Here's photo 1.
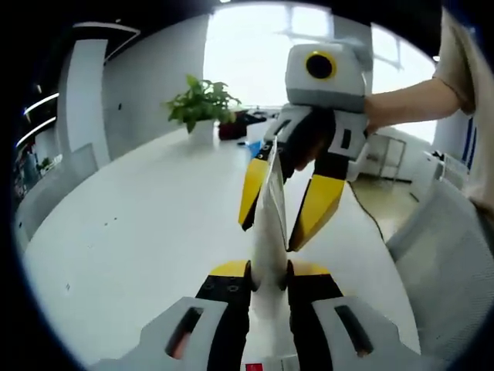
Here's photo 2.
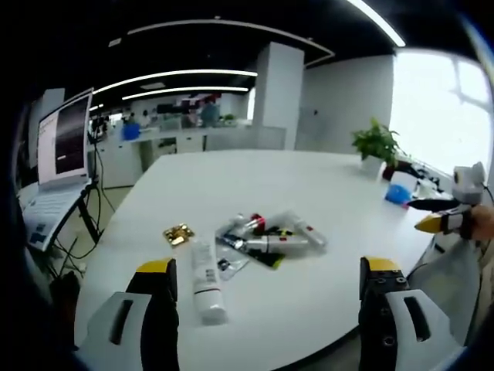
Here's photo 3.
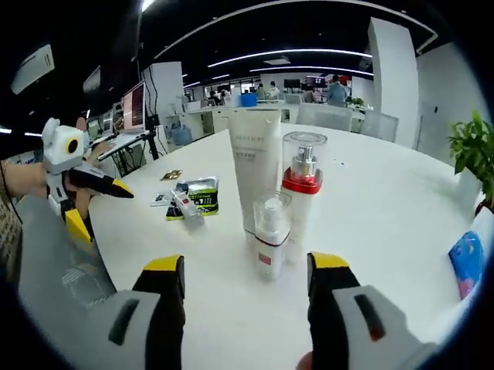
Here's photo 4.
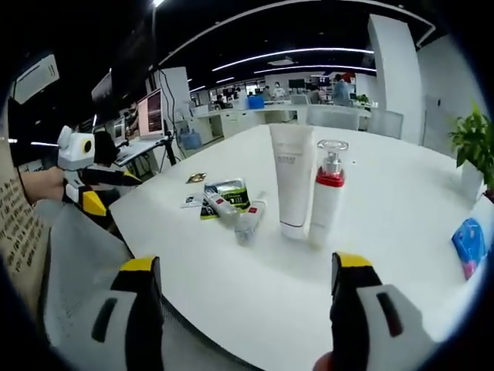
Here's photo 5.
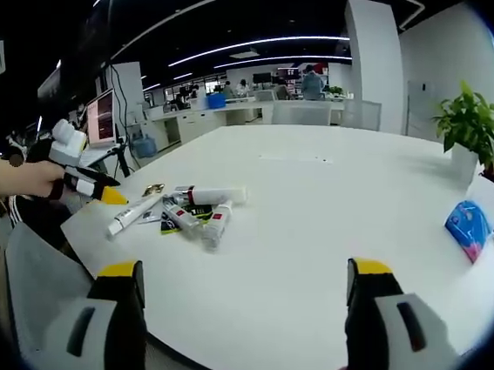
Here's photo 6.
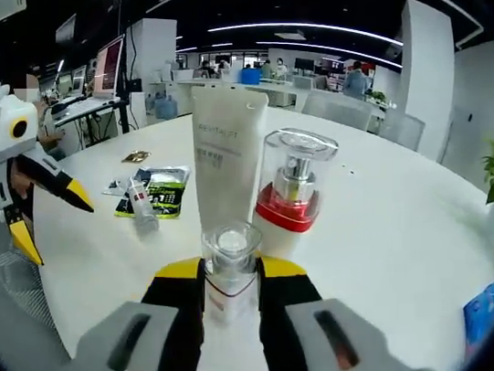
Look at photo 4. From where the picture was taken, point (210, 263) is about 9.5 inches away.
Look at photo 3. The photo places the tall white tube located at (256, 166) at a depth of 6.4 inches.
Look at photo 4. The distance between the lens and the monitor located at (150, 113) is 25.7 inches.
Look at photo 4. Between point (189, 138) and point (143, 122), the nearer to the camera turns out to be point (143, 122).
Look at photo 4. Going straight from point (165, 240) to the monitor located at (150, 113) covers 26.4 inches.
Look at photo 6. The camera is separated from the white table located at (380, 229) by 10.4 inches.
